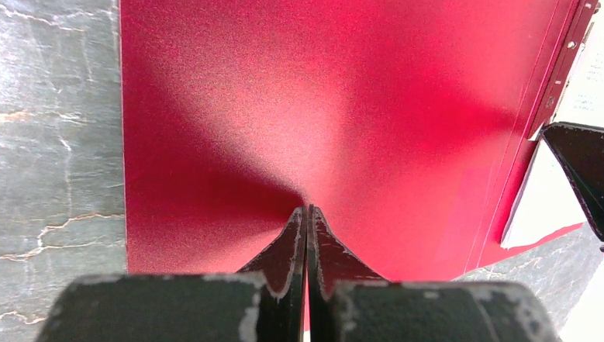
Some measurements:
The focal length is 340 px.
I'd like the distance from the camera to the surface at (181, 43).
About 4.1in
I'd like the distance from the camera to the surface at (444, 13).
About 6.0in
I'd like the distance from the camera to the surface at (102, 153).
About 4.0in
